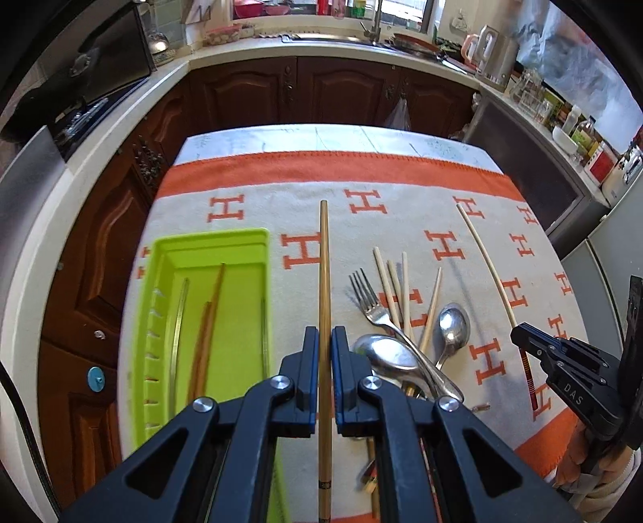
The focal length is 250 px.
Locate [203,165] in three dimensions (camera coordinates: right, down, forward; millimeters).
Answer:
(-177, -162, 320)

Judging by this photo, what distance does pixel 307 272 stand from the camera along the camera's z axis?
0.247 meters

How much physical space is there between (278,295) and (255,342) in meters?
0.050

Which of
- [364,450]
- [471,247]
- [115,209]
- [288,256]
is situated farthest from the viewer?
[115,209]

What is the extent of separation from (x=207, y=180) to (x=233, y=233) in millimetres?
158

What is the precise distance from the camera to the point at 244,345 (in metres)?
0.204

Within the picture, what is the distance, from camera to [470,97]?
68.3 centimetres

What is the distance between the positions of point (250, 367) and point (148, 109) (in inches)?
21.13

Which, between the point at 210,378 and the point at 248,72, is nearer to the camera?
the point at 210,378

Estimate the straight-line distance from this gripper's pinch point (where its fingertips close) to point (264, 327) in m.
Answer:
0.098

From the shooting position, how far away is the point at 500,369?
0.675 ft

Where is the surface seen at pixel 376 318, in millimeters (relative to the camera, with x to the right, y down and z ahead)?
(53, 42, 227)

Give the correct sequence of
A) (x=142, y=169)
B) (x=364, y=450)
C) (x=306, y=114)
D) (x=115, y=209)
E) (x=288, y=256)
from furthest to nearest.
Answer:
1. (x=306, y=114)
2. (x=142, y=169)
3. (x=115, y=209)
4. (x=288, y=256)
5. (x=364, y=450)

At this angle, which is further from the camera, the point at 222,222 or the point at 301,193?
the point at 301,193

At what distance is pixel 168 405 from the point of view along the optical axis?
0.166 metres

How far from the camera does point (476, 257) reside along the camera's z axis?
277mm

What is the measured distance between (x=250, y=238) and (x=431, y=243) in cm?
21.0

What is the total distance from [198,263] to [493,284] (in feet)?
1.144

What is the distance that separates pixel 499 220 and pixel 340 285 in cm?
30.2

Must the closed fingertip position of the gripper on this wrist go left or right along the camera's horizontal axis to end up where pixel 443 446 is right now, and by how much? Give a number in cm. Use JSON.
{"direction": "right", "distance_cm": 3.4}

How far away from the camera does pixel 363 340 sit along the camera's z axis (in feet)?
0.696

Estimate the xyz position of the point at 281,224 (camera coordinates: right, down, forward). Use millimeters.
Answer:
(-44, -55, 274)

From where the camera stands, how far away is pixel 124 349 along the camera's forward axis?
187 millimetres

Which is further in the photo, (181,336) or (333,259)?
(333,259)

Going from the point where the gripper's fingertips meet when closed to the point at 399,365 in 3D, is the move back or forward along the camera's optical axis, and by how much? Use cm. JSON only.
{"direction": "forward", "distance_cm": 5.4}

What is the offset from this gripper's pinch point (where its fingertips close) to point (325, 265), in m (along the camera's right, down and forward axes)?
(0.003, -0.039, 0.015)

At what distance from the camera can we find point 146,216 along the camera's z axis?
420mm
